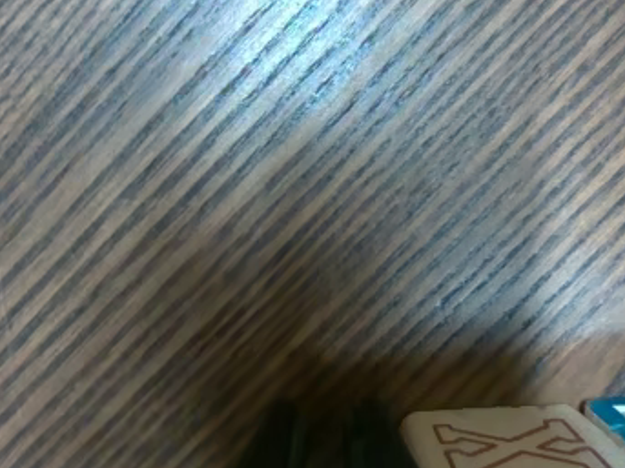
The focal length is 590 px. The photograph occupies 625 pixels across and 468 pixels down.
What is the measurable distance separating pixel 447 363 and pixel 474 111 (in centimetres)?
4.0

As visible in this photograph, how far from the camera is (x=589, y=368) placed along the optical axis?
9.5cm

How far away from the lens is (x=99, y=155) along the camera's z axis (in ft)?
0.308

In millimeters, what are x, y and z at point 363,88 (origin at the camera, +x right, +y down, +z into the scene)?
(8, -23, 92)

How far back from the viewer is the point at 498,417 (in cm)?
9.2

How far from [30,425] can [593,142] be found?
10.2 cm

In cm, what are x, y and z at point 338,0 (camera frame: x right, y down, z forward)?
(0.4, -3.6, 9.0)

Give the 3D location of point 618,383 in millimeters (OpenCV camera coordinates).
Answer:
(50, 24, 95)

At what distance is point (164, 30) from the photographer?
0.300ft

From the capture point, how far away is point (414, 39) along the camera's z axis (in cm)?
9.1

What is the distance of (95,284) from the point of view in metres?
0.096

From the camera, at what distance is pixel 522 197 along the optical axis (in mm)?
92

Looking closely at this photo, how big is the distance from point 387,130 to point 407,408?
0.045 meters

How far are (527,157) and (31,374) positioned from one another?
0.087 meters

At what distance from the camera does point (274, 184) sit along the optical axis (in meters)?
0.093

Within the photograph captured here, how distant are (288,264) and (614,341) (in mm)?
54

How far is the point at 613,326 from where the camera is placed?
0.309 feet
